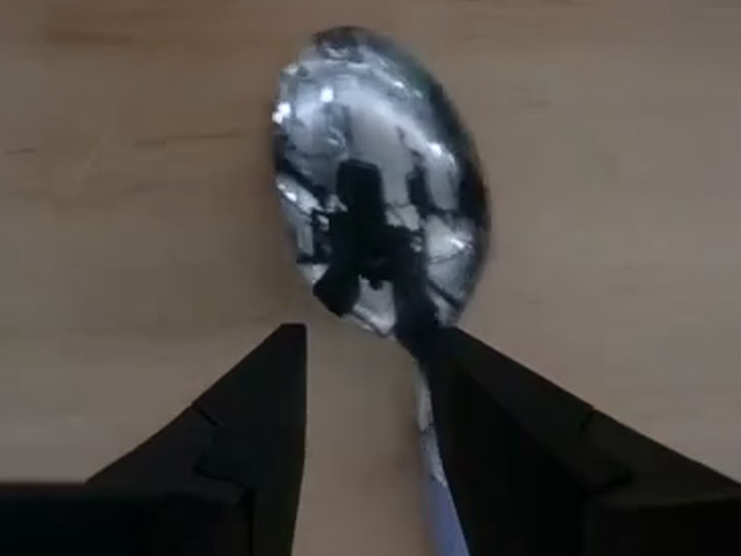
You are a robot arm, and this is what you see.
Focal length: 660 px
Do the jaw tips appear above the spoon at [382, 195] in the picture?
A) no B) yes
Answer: A
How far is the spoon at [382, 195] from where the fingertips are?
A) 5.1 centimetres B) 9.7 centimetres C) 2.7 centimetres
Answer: C
